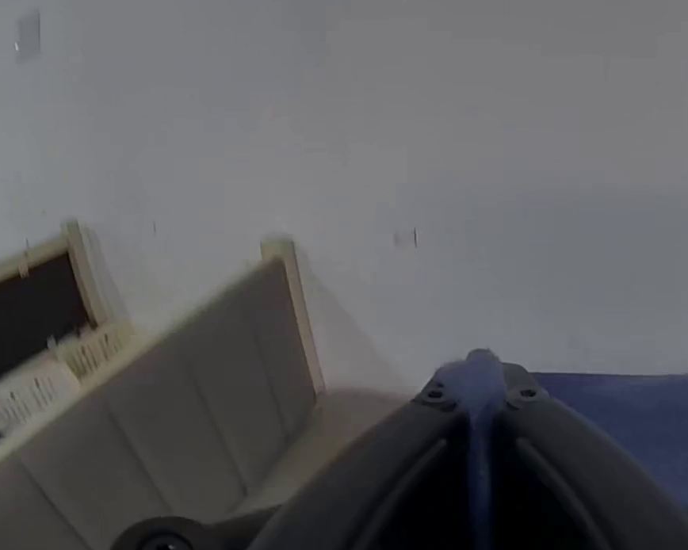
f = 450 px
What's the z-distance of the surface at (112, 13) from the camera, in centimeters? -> 96.9
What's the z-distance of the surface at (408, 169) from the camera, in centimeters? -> 76.5
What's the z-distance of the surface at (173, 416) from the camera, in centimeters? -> 66.7
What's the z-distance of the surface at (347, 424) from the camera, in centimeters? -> 96.1
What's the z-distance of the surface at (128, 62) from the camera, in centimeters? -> 99.3
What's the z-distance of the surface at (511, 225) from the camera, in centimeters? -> 72.3
